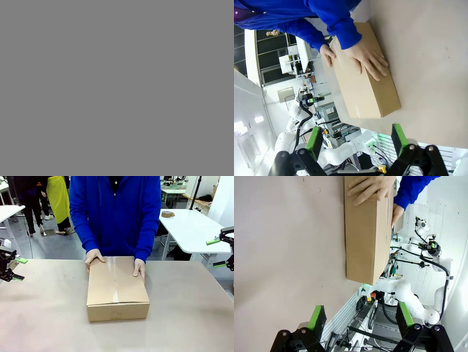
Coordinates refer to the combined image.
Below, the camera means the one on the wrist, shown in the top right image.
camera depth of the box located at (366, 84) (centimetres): 44
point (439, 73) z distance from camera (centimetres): 29
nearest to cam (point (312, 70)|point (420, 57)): point (420, 57)
